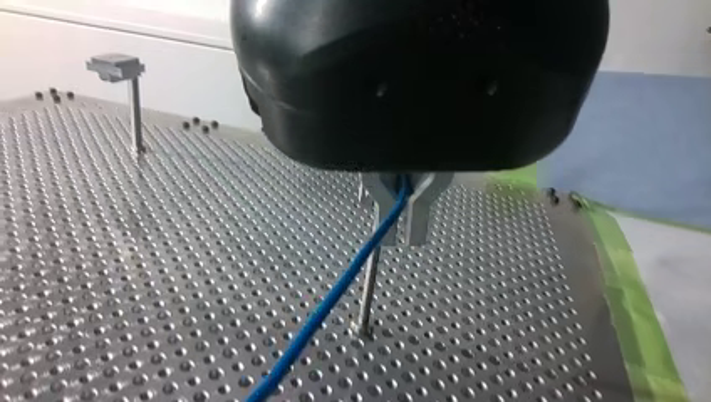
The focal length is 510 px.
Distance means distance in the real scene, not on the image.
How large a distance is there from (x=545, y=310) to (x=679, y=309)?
144mm

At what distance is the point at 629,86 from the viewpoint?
1.020 meters

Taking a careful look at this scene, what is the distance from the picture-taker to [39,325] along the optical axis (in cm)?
34.5

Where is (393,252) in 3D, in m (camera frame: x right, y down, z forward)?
(0.031, 0.034, 0.496)

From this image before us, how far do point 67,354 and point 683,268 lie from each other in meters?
0.583

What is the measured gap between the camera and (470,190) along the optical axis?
0.672 meters

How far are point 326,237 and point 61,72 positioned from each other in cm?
115.0

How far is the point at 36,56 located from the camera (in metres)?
1.301

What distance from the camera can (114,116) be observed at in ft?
2.436

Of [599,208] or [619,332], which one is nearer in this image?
[619,332]

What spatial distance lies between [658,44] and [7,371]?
50.22 inches

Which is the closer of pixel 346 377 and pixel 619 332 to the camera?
pixel 346 377

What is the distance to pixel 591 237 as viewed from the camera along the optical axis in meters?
0.594

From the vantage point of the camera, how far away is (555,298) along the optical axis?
1.514ft

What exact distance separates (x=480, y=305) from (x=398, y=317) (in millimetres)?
78

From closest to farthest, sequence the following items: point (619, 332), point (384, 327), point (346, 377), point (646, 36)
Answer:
point (346, 377) → point (384, 327) → point (619, 332) → point (646, 36)

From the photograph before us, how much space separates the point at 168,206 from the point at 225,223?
0.215 ft

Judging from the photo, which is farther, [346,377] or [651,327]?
[651,327]

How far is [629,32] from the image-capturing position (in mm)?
1117

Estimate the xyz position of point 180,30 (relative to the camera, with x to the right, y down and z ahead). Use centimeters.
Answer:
(-43.3, -44.5, 122.3)

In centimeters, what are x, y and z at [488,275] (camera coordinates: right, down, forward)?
(12.1, 5.6, 48.5)

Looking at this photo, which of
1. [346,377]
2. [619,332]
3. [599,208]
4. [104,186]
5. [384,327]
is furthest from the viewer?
[599,208]

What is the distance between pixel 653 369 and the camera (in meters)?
0.392
